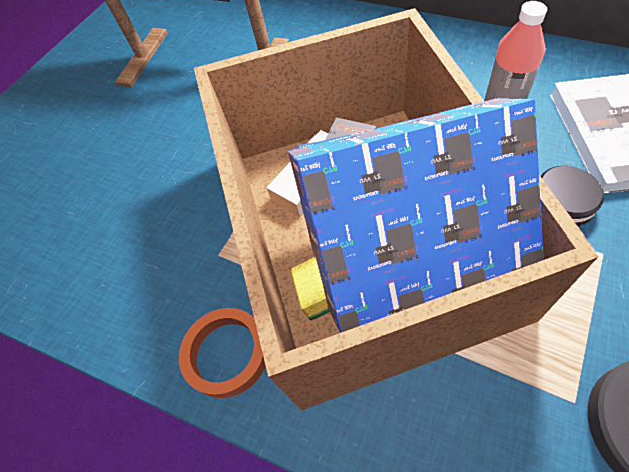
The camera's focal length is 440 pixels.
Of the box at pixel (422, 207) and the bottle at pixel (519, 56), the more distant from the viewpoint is the bottle.
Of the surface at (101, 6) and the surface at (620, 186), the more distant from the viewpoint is the surface at (101, 6).
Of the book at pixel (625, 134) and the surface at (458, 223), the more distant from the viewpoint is the book at pixel (625, 134).
